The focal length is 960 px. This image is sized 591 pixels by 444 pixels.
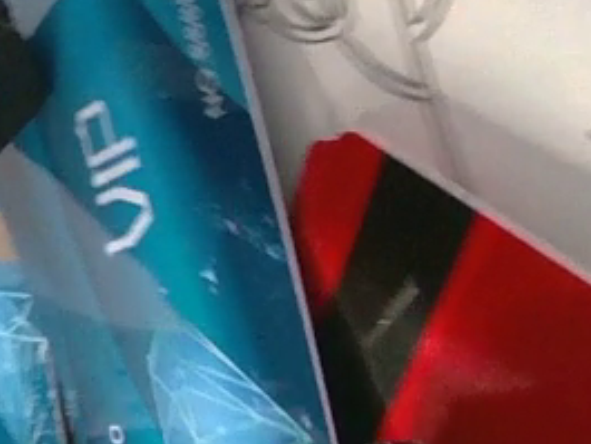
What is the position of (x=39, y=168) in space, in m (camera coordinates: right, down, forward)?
(-0.038, -0.008, 0.137)

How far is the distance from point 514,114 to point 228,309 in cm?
3.9

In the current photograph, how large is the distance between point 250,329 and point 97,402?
3.7cm

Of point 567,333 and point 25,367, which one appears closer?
point 567,333

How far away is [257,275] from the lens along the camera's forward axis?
0.110 m

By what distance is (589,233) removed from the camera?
0.093 meters

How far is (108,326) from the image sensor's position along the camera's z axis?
132 mm

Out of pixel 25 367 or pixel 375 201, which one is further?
pixel 25 367

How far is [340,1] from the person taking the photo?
0.336ft

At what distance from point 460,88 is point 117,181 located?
48mm

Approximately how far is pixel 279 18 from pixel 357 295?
3.2 centimetres

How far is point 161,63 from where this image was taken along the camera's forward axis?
11.5cm

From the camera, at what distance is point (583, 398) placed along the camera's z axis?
3.54 inches

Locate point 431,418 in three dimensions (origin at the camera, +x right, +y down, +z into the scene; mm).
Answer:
(12, 19, 100)

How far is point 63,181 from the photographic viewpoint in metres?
0.133

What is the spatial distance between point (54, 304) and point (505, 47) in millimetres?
79

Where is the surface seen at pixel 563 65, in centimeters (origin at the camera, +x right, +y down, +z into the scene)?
(2.3, -1.4, 9.0)

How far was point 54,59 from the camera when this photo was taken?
129mm

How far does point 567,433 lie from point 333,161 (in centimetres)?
3.3

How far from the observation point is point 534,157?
9.4cm
